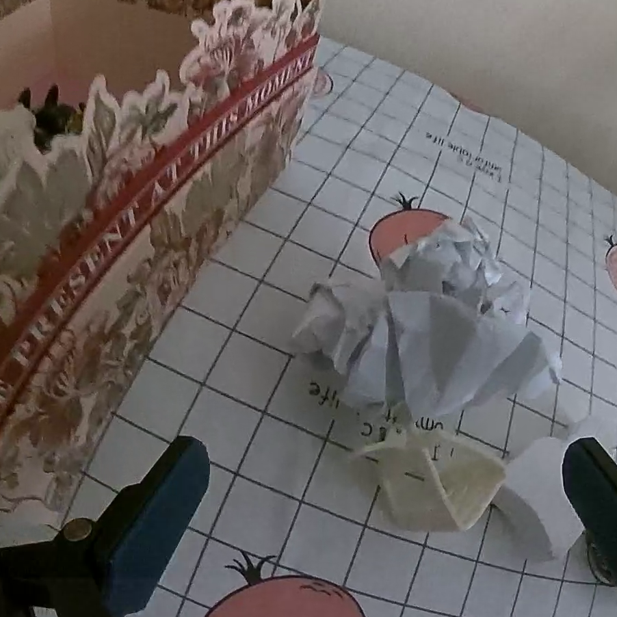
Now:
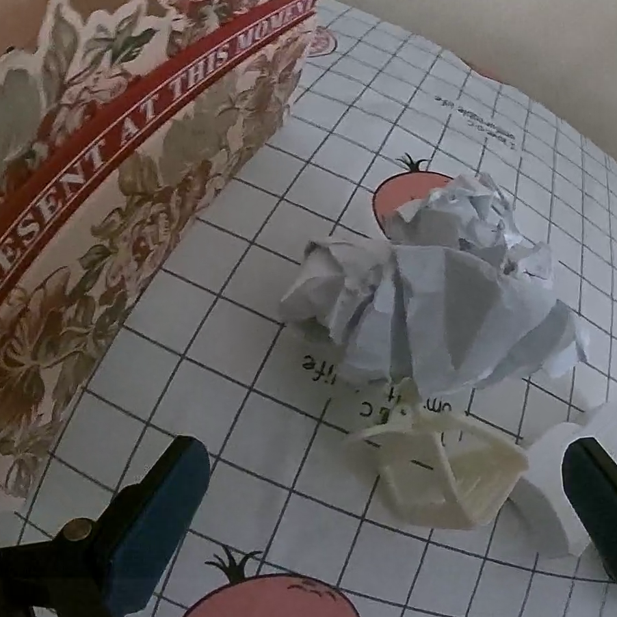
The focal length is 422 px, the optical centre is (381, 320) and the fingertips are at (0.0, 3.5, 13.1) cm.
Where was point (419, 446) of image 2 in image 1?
[412, 460]
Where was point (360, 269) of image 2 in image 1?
[358, 310]
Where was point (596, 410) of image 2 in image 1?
[578, 424]
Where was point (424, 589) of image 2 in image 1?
[422, 589]
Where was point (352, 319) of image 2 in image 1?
[353, 353]
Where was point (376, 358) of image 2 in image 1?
[373, 386]
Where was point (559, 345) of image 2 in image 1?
[532, 370]
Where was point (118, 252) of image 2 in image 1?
[146, 295]
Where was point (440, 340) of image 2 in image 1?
[427, 370]
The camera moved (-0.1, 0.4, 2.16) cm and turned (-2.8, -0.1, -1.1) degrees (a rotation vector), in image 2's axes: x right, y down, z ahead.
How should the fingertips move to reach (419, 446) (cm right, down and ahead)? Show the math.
In image 1: (412, 460)
Lens distortion: small
Corrected for the turn = (412, 460) rotated by (2.8, 0.1, 1.1) degrees = (410, 438)
Shift in x = 410 − 419 = -9 px, too small to triangulate
Depth ≈ 14.0 cm
Right of the camera = (x − centre x) × depth ÷ focal length = (419 − 381) × 14.0 ÷ 422 = 1.3 cm
Down from the camera = (y − centre y) × depth ÷ focal length = (446 − 320) × 14.0 ÷ 422 = 4.2 cm
From the fingertips = (right, down, depth) − fingertips = (1.3, 4.2, 14.0) − (0.0, 3.5, 13.1) = (1.3, 0.7, 0.9) cm
Between the fingers? maybe
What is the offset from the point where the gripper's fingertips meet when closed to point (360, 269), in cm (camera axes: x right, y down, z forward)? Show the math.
In image 1: (358, 310)
Lens distortion: small
Corrected for the turn = (358, 310) rotated by (2.8, 0.1, 1.1) degrees = (359, 289)
Shift in y = 289 − 269 = 20 px
Pixels from centre = 289 − 320 = -31 px
Depth = (focal length × move down − pixels from centre × move ahead) ÷ shift = (422 × 0.4 − (-31) × 2.16) ÷ 20 = (168.8 − (-66.96)) ÷ 20 = 235.76 ÷ 20 = 11.8 cm
Right of the camera = (x − centre x) × depth ÷ focal length = (360 − 381) × 11.8 ÷ 422 = -0.6 cm
Down from the camera = (y − centre y) × depth ÷ focal length = (269 − 320) × 11.8 ÷ 422 = -1.4 cm
From the fingertips = (right, down, depth) − fingertips = (-0.6, -1.4, 11.8) − (0.0, 3.5, 13.1) = (-0.6, -4.9, -1.3) cm
Between the fingers? no
